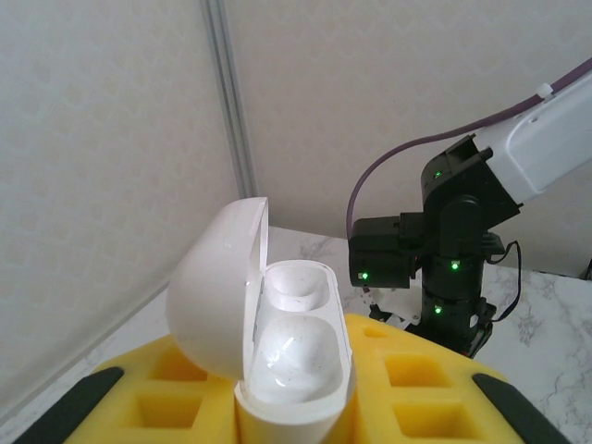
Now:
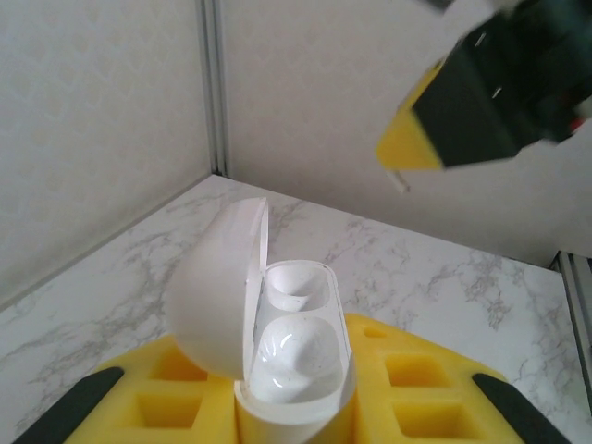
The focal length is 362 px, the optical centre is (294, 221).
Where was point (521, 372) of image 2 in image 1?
[556, 386]
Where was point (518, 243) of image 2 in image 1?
[547, 256]
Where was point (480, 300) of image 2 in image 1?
[509, 316]
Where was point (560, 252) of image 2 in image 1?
[591, 260]
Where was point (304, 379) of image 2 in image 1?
moved
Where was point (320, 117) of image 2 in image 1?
[336, 158]
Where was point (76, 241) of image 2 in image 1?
[132, 296]
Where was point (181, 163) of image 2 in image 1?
[216, 215]
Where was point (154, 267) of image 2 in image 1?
hidden
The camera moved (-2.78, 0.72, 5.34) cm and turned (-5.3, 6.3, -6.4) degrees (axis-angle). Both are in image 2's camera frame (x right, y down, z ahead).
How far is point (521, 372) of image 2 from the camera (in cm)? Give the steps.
Match in image 1: (556, 386)
Lens distortion: small
Without the rotation = (556, 386) rotated by (5.3, -6.3, 6.4) degrees = (476, 361)
Disparity in x = 476 - 521 = -45 px
Pixels from centre = 476 - 294 = 182 px
Depth = (focal length * move right - pixels from centre * move ahead) / disparity = (362 * (-2.78) - 182 * 5.34) / (-45) = (-1006.36 - 971.88) / (-45) = -1978.24 / (-45) = 44.0 cm
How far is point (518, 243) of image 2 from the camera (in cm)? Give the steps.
Match in image 1: (547, 256)
Lens distortion: small
Without the rotation = (547, 256) rotated by (5.3, -6.3, 6.4) degrees = (487, 245)
Disparity in x = 487 - 518 = -31 px
Pixels from centre = 487 - 294 = 193 px
Depth = (focal length * move right - pixels from centre * move ahead) / disparity = (362 * (-2.78) - 193 * 5.34) / (-31) = (-1006.36 - 1030.62) / (-31) = -2036.98 / (-31) = 65.7 cm
